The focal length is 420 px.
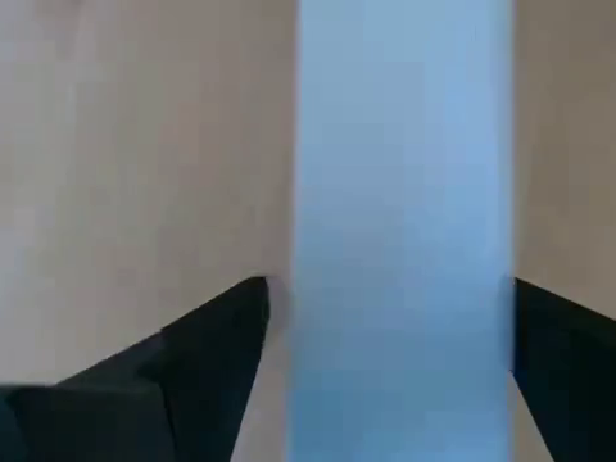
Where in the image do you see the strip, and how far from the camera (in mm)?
(401, 204), 95 mm

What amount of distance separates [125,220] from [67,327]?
0.123ft

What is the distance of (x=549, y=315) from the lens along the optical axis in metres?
0.079

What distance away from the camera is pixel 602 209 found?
0.126 metres

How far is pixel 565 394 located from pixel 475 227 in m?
0.038

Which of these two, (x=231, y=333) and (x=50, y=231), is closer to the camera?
(x=231, y=333)

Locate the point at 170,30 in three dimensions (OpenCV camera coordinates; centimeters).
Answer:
(-4.3, -6.3, 13.5)

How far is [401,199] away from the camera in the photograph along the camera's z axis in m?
0.096

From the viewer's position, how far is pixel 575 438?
7.2 centimetres

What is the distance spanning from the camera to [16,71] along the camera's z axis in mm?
137

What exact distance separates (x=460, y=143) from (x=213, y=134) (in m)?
0.075

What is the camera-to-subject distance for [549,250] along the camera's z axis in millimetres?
126

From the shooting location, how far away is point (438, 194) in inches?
3.74

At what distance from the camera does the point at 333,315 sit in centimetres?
9.5

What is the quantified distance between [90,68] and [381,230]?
107 mm

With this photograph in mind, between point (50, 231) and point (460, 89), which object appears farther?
point (50, 231)

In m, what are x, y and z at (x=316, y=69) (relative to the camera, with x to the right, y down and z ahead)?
(0.002, -0.040, 0.104)

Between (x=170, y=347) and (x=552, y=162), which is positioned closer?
(x=170, y=347)
